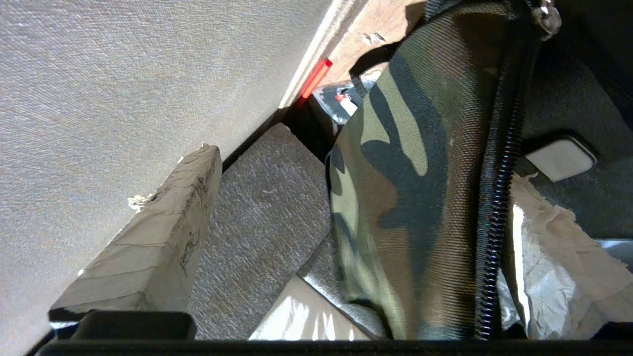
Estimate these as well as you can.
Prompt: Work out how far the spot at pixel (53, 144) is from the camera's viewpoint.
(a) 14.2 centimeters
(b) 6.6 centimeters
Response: a

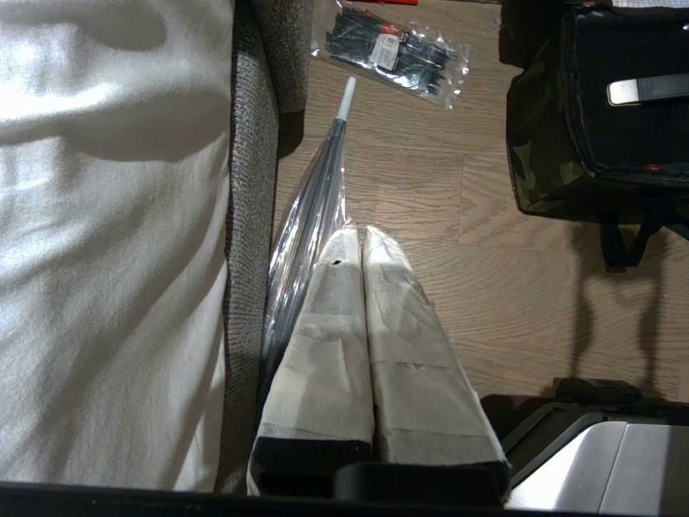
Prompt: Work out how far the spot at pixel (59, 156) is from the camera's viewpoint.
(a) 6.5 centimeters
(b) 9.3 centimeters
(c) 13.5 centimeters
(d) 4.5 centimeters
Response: c

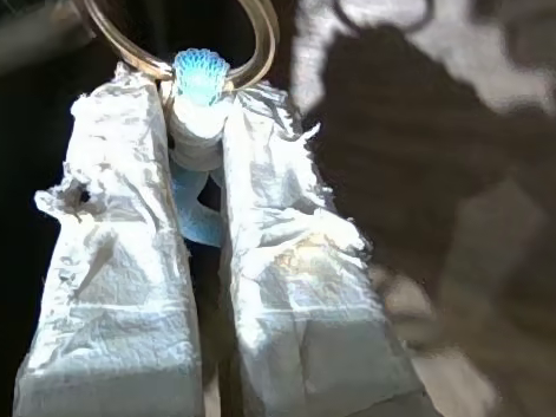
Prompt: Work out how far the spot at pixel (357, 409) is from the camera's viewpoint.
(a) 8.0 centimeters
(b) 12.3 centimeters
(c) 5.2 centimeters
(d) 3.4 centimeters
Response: a

